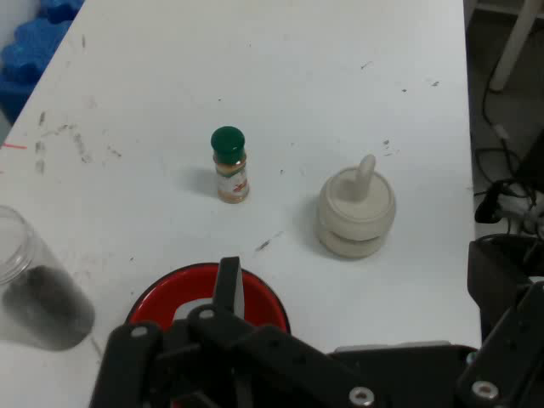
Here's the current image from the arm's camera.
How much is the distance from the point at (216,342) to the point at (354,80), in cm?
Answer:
Roughly 64.7 cm in a straight line.
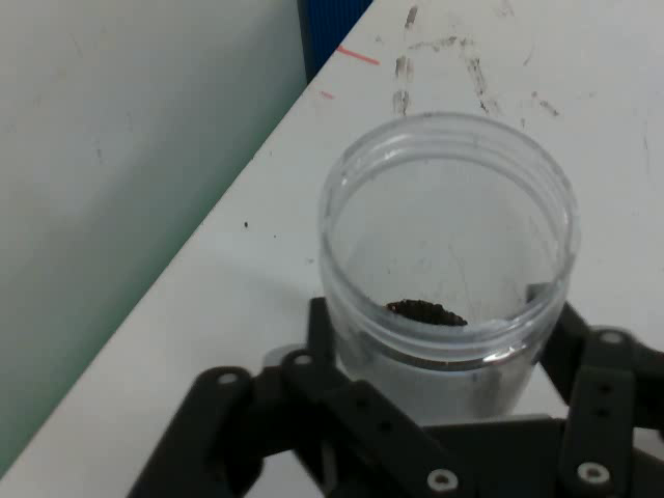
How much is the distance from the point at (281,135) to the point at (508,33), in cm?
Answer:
Roughly 17.2 cm in a straight line.
